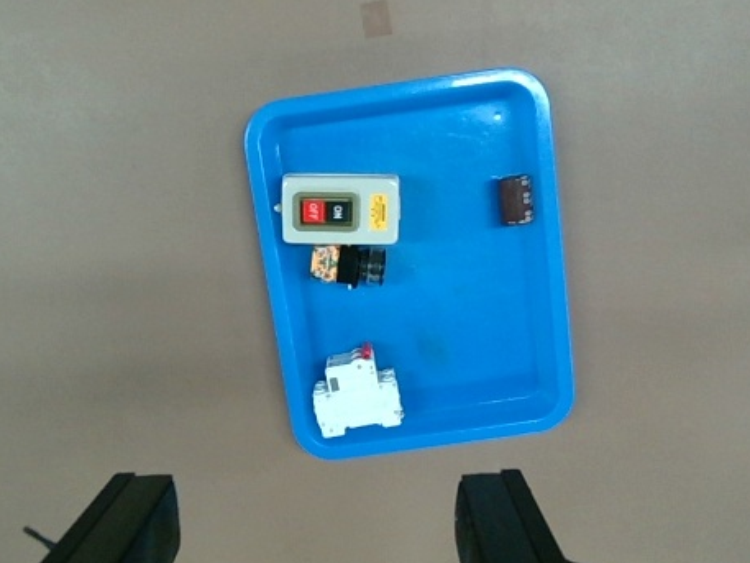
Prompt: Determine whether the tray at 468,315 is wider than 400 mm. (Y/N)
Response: N

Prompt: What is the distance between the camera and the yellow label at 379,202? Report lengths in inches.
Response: 20.6 in

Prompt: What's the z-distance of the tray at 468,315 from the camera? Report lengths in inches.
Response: 23.3 in

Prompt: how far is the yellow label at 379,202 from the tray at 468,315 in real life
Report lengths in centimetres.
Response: 14.7 cm

